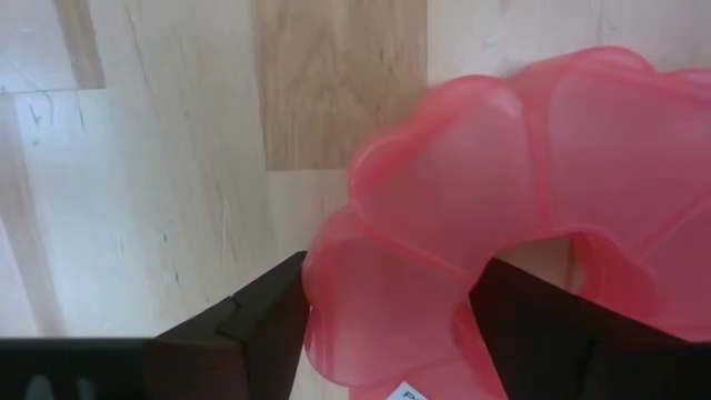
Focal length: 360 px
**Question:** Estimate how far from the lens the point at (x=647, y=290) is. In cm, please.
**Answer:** 9.4

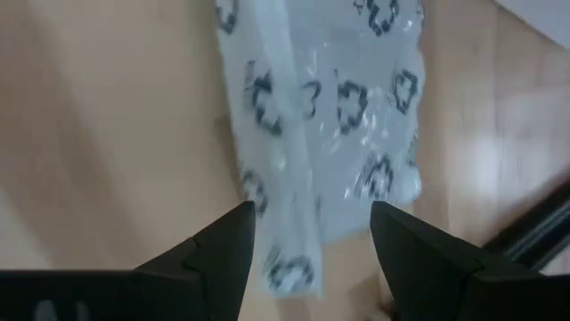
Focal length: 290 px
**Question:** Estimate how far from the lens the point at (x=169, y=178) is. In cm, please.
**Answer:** 15.2

